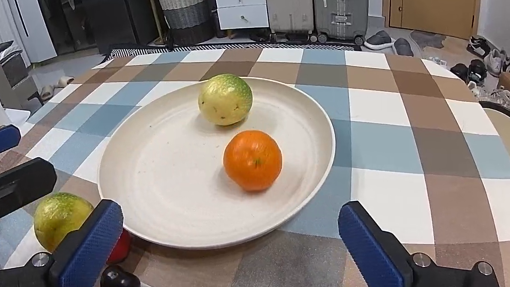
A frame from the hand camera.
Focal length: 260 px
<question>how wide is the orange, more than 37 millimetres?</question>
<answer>Yes.</answer>
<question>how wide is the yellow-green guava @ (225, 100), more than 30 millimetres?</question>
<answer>Yes.</answer>
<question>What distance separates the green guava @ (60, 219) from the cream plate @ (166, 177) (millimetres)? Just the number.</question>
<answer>105</answer>
